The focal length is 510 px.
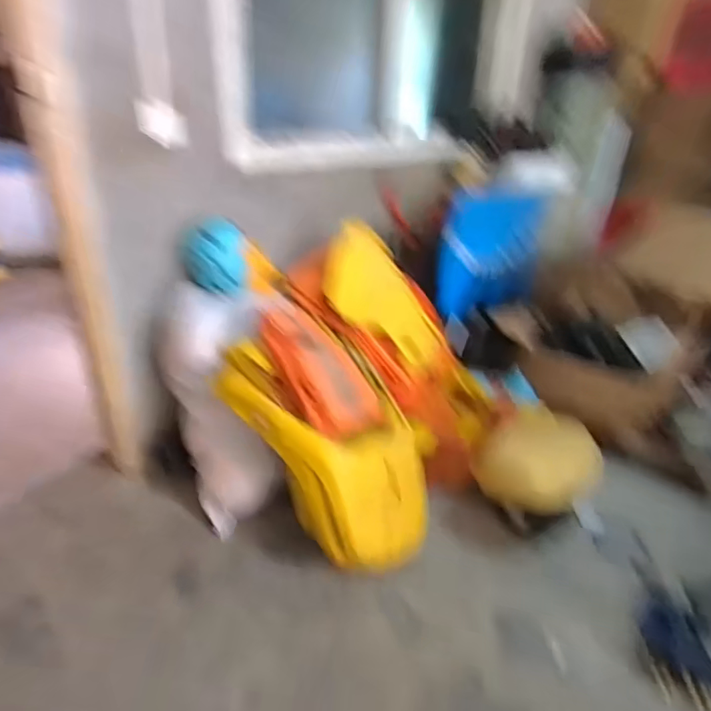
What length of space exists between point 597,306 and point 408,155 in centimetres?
92.8

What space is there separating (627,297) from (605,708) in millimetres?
1401

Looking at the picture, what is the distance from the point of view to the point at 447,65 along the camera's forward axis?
2557 mm

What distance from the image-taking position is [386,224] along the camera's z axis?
6.932ft

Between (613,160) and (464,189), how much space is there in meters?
0.895

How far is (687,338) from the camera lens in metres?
1.875

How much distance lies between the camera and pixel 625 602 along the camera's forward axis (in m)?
1.349

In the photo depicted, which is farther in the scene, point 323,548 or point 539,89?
point 539,89

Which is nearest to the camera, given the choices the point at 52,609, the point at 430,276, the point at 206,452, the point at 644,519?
the point at 52,609

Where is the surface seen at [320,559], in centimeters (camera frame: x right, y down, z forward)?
(-10.0, 56.1, 135.4)

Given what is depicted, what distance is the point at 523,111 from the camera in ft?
7.588

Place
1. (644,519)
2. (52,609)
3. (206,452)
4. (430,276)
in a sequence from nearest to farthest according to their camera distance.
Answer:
(52,609)
(206,452)
(644,519)
(430,276)

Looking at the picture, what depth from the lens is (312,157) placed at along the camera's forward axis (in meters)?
2.127

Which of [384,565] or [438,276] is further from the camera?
[438,276]

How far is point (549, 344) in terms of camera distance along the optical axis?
199.1 centimetres

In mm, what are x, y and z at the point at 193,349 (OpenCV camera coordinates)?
(-491, -14, 1500)

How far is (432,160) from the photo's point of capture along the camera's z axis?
2023mm

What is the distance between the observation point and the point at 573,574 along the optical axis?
1.447 meters

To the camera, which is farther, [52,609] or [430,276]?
[430,276]

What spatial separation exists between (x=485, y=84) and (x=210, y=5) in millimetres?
1308

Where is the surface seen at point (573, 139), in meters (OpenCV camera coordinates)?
(0.965, -0.957, 2.454)

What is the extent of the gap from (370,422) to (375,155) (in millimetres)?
1094

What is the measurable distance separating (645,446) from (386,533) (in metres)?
0.915
